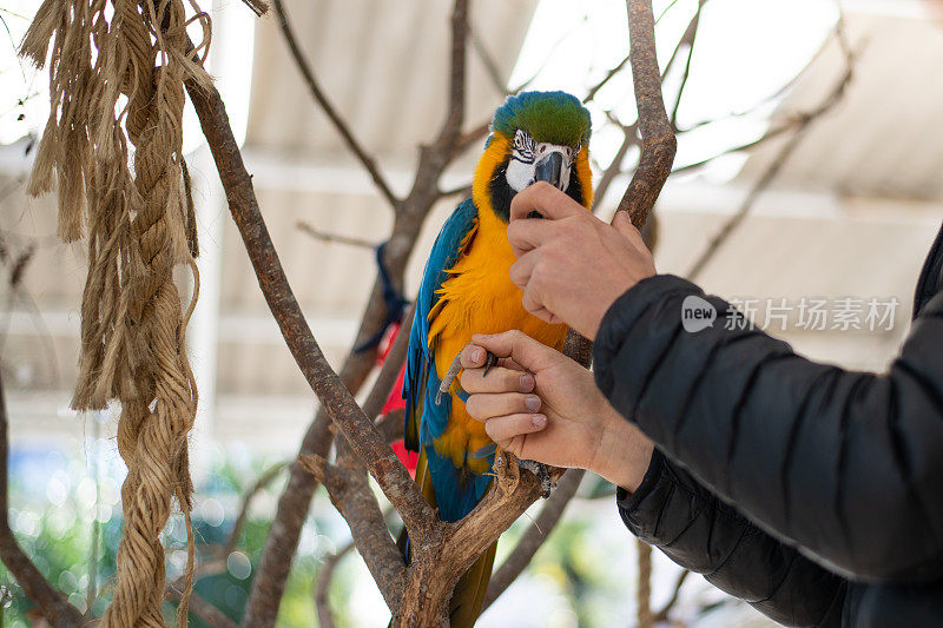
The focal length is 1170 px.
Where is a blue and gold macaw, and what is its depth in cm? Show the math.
Position in the image: (483, 304)
Edge pixels: (455, 625), (531, 92)
Apparent size = √((531 - 455)² + (625 - 92)²) = 538 px
True size ≈ 50.0 cm
Depth = focal length × true size / apparent size = 1170 × 50.0 / 538 = 108.7 cm
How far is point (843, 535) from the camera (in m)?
0.619
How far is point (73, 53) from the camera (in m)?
0.786
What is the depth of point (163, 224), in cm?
77.5
